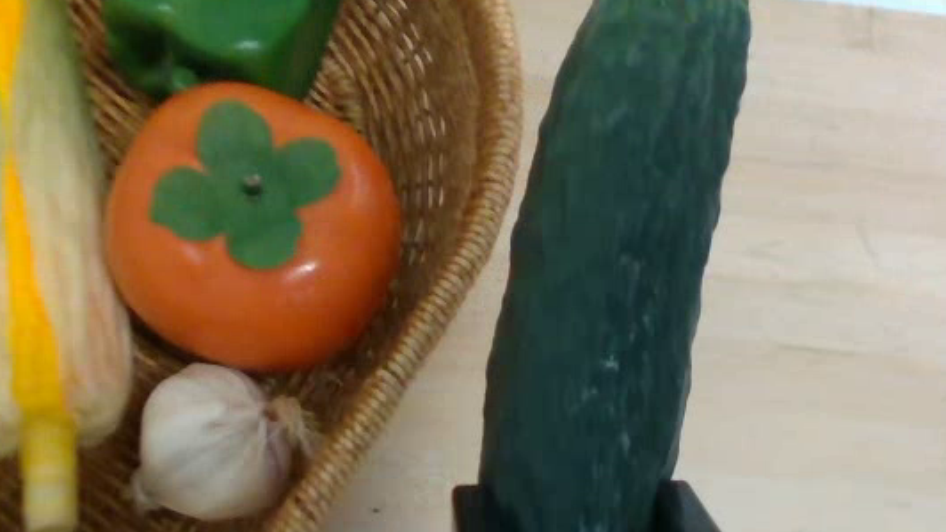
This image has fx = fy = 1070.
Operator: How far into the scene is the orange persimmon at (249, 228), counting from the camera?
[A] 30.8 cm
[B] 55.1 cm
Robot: [A]
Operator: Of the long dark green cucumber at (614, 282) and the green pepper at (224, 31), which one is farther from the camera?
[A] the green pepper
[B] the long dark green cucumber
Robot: [A]
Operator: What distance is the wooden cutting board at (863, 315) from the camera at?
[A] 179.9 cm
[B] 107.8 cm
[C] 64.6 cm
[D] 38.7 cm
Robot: [D]
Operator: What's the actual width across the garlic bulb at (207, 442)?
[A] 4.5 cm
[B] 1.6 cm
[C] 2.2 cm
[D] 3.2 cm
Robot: [A]
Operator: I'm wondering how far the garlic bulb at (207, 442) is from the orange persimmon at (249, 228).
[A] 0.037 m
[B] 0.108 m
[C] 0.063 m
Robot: [C]
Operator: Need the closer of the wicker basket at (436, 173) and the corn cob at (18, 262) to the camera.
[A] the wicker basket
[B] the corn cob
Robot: [B]
